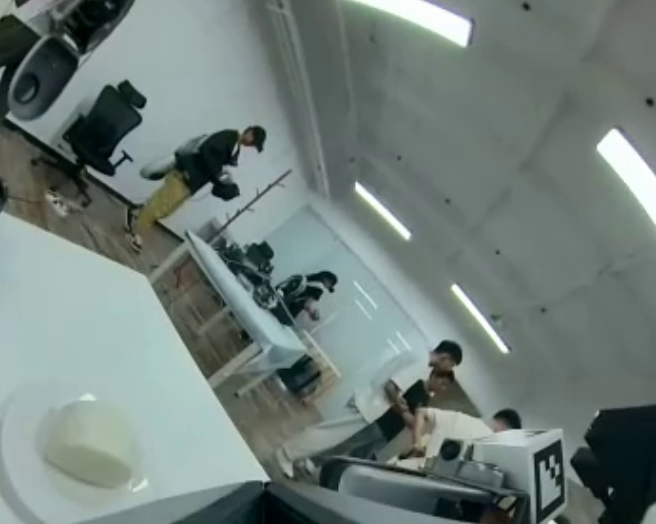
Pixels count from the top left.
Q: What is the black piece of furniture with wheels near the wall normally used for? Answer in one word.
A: Sitting
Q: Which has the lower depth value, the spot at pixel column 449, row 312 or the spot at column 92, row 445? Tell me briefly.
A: The spot at column 92, row 445, it seems.
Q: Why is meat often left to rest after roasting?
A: Resting helps the meat keep more of its juices when it is cut.
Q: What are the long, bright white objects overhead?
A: They are ceiling lights.
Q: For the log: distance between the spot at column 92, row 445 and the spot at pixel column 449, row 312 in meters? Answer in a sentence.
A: It comes to 5.34 m.
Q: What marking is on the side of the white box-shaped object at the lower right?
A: A black and white square-patterned marker
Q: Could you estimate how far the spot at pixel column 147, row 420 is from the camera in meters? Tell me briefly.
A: Close to 0.24 m.
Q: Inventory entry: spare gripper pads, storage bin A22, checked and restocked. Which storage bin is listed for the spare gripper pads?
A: The spare gripper pads are listed in storage bin A22.
